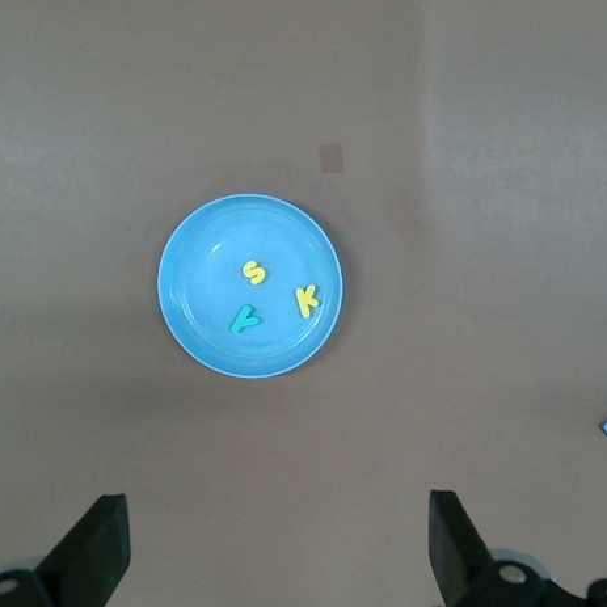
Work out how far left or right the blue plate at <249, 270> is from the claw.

Left 2.4 inches

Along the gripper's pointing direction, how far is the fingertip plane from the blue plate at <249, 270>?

15.6 inches

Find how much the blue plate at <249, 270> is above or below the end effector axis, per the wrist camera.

Up 2.8 inches

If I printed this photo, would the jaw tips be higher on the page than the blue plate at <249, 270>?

No

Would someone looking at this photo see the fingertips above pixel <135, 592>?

Yes

